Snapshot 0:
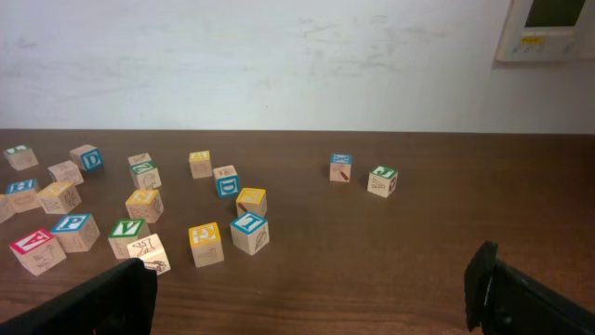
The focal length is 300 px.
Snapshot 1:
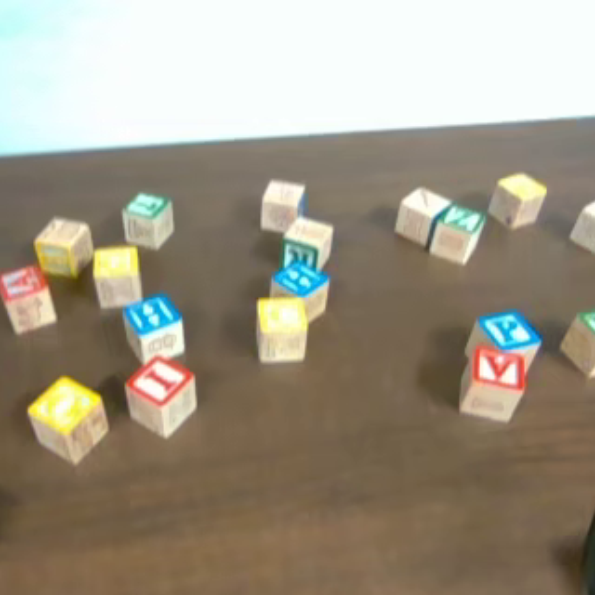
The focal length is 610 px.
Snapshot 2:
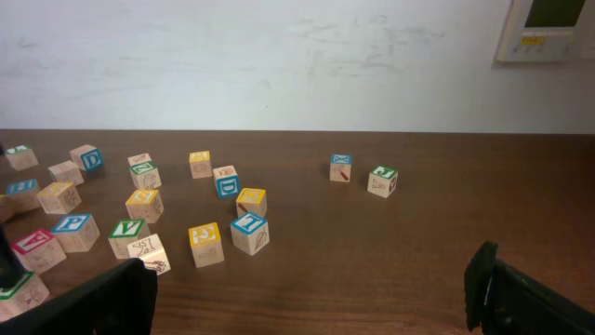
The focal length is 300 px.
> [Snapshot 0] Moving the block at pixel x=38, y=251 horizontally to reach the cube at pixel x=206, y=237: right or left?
right
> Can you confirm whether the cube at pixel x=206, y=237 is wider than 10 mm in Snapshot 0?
yes
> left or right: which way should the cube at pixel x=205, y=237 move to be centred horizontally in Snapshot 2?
right
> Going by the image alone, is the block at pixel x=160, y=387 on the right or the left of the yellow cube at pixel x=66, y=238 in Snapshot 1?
right
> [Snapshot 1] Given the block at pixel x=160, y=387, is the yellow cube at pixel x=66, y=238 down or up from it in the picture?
up
